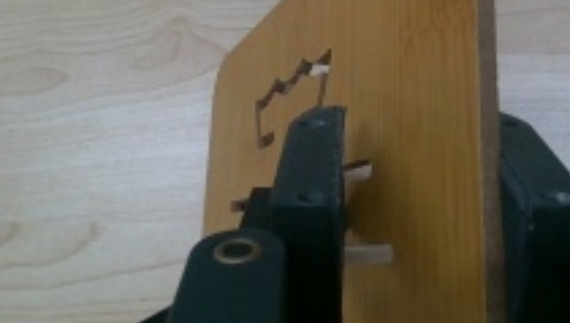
> I need to know: is pixel (99,4) over 0.1 m from the camera? (yes/no)
yes
> I need to know: is pixel (6,42) over 0.3 m from the camera? (yes/no)
no
> I need to know: is pixel (28,139) over 0.4 m from the camera? (yes/no)
no
